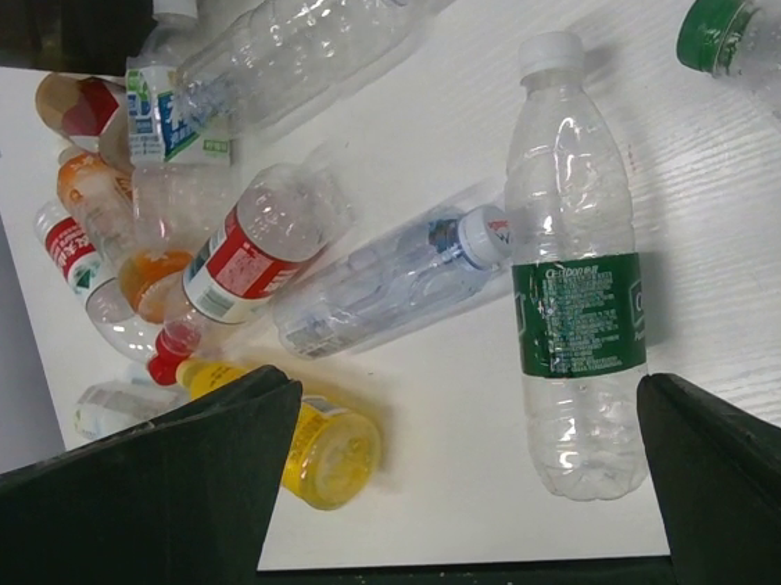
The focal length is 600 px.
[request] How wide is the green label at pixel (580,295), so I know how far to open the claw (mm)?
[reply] 60
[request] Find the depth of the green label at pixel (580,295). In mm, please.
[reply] 276
